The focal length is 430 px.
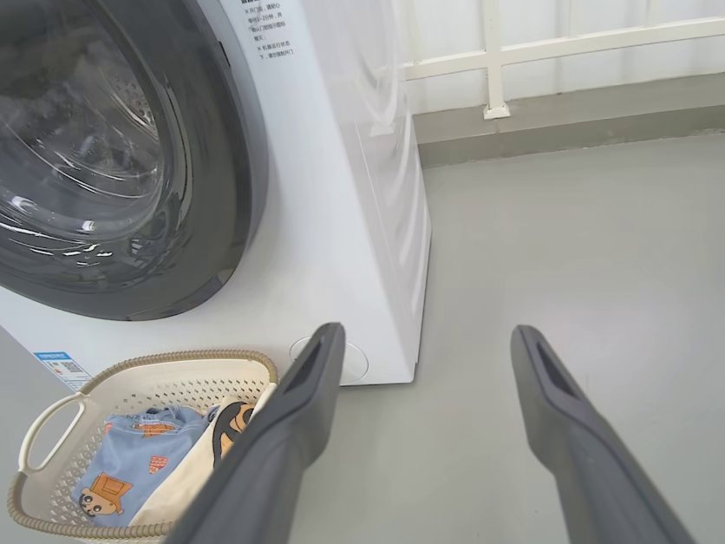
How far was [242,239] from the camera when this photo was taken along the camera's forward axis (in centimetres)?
43.2

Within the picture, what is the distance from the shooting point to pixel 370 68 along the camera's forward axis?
52.6 centimetres

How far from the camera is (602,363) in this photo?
57.0 cm

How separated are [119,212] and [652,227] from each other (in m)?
0.873

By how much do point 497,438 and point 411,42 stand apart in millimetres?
1061

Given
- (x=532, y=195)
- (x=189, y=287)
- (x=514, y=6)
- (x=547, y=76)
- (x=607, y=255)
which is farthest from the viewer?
(x=547, y=76)

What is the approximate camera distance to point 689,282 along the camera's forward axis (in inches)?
25.31

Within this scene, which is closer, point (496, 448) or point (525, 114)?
point (496, 448)

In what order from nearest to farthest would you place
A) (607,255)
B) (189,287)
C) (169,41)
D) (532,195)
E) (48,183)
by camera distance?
(169,41), (189,287), (48,183), (607,255), (532,195)

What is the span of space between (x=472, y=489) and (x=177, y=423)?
0.386 meters

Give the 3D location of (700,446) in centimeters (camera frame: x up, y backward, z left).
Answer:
(-20.5, -44.3, -39.6)

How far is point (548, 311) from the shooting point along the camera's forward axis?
0.675 meters

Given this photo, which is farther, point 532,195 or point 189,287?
point 532,195

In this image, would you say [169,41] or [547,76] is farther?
[547,76]

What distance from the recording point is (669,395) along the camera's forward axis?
503 mm

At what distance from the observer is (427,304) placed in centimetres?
76.5

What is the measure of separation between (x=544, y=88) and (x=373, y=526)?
126.9 centimetres

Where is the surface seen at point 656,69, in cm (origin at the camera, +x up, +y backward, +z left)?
(60.3, -120.3, -86.7)

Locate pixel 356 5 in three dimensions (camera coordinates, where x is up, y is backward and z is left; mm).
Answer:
(288, -487, 5)

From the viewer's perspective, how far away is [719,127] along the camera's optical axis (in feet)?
3.260

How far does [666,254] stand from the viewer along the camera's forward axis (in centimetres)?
70.6

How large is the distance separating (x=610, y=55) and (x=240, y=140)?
4.238ft

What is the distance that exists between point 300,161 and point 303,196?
0.118ft
